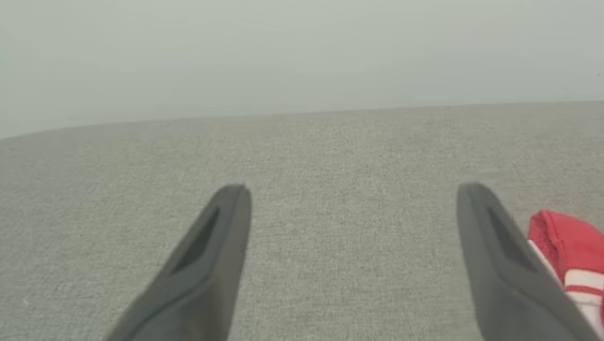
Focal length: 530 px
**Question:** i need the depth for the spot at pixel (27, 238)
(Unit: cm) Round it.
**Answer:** 36 centimetres or so.

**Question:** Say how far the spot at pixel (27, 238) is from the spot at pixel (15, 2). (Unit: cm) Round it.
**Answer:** Approximately 42 centimetres.

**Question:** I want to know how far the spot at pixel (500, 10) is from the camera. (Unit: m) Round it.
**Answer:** Depth: 0.60 metres.

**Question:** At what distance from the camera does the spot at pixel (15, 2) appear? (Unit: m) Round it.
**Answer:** The spot at pixel (15, 2) sits about 0.66 metres away.

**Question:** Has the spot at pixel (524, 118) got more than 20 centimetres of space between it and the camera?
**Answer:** yes

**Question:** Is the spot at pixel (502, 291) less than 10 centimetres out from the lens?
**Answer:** yes

